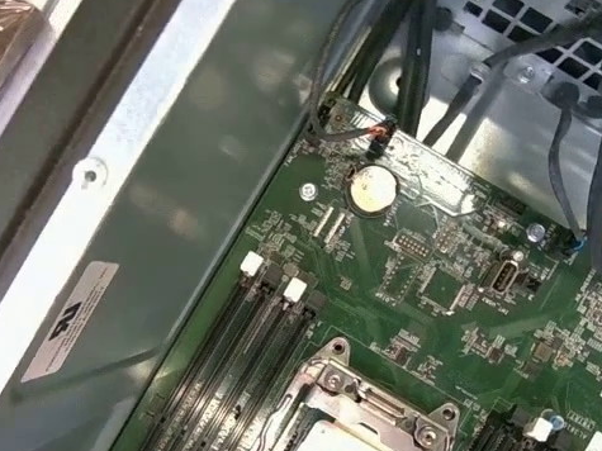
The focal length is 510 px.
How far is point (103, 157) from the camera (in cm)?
7.2
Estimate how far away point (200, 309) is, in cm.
21.9
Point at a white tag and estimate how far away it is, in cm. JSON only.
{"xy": [72, 318], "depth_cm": 11.2}
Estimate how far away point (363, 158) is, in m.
0.220
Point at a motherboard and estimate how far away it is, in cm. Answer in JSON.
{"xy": [396, 323], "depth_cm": 21.9}
